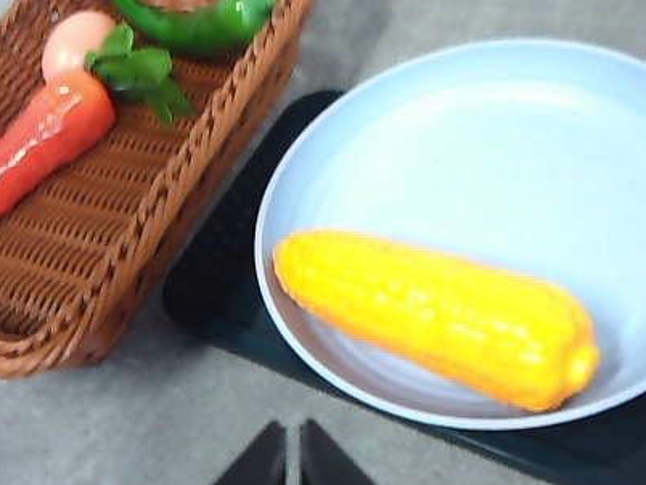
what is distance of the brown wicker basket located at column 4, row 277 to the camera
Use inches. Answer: 14 inches or so.
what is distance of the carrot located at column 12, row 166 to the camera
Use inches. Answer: 15 inches or so.
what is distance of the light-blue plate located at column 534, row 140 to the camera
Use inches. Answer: 14 inches or so.
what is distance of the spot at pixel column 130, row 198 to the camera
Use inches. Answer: 15 inches or so.
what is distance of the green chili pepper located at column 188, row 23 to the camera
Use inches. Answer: 16 inches or so.
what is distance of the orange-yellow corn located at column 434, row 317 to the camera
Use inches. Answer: 10 inches or so.
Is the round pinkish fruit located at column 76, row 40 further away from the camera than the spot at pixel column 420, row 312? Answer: yes
